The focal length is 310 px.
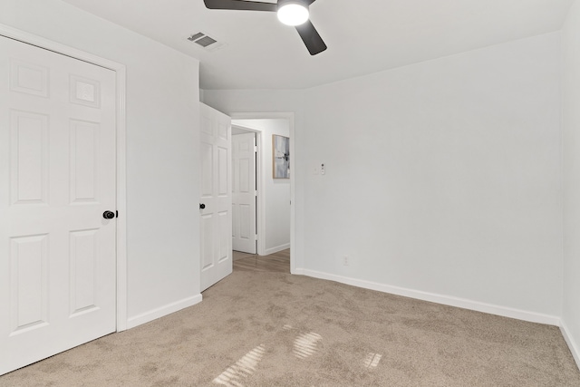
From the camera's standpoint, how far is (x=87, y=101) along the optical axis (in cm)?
217

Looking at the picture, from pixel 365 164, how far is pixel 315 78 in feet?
3.65

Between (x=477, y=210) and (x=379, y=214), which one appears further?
(x=379, y=214)

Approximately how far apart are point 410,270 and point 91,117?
3.07 m

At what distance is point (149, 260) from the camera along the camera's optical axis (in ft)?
8.35

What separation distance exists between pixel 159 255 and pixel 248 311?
0.91m

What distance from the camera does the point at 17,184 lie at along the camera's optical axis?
73.0 inches

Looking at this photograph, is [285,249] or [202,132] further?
[285,249]

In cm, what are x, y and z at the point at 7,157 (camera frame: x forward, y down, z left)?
(181, -21, 166)

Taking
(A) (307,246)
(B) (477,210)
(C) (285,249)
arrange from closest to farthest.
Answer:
(B) (477,210) → (A) (307,246) → (C) (285,249)

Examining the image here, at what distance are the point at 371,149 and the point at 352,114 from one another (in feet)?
1.54

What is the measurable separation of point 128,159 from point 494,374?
2849 mm

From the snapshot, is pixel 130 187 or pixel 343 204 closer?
pixel 130 187

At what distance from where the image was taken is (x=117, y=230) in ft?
7.64

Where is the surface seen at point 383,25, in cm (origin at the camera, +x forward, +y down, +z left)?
(232, -126, -71)

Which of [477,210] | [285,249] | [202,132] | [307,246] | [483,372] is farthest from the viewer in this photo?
[285,249]

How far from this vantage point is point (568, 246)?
7.29ft

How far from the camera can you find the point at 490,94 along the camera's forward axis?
265 cm

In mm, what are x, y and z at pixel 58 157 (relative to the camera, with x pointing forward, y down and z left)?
(2023, -239, 1524)

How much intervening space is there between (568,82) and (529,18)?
537 millimetres

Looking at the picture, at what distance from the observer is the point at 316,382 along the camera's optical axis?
171 centimetres

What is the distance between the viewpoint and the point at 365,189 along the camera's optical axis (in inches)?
133

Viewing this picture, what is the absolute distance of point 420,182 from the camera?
3016mm
